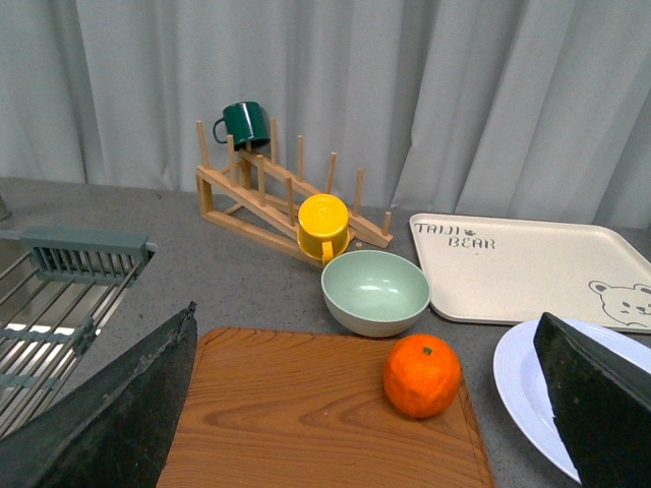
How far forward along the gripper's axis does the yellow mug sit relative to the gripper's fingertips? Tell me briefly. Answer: Estimated 389 millimetres.
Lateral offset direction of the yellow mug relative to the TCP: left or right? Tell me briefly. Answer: Left, judging by the image.
